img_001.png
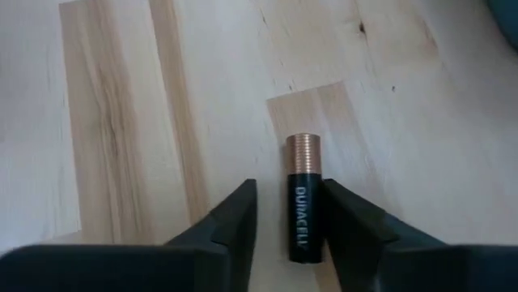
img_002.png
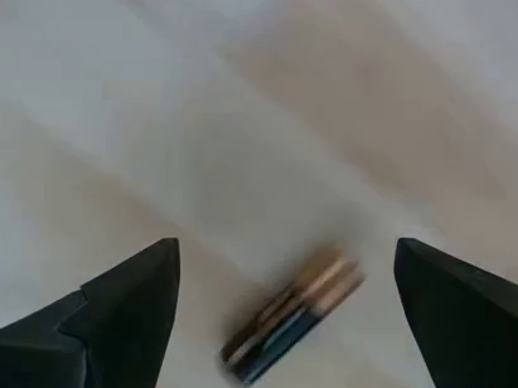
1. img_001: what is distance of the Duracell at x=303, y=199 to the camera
Estimated at 9.1 cm.
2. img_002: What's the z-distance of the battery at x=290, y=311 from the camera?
It's 12.1 cm away.
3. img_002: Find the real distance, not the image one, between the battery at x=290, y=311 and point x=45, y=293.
7.2 cm or so.
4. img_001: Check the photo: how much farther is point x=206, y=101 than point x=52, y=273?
Close to 6.8 cm.
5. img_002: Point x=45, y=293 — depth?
Maybe 11.8 cm.
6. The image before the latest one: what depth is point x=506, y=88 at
I'd say 11.2 cm.
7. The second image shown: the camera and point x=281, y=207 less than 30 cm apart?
Yes
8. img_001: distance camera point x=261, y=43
Close to 11.0 cm.
